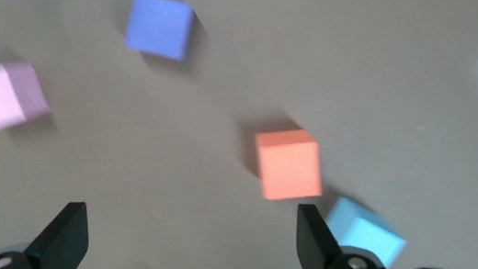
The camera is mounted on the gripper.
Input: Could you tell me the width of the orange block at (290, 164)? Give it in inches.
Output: approx. 2.7 inches
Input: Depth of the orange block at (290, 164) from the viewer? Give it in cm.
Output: approx. 39.4 centimeters
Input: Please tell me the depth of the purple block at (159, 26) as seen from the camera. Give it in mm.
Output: approx. 381 millimeters
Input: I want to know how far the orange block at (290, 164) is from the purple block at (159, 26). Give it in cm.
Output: approx. 20.8 centimeters
